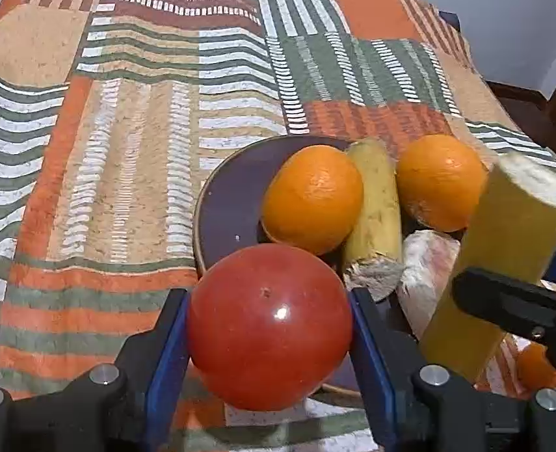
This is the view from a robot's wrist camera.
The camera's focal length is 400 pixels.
straight-line distance point (452, 167) to point (77, 90) (centimetres)	29.2
point (530, 417) depth value (centimetres)	6.2
lens-to-point (152, 93) distance (centimetres)	31.3
Euclidean point (530, 298)–point (530, 417) (centimetres)	6.2
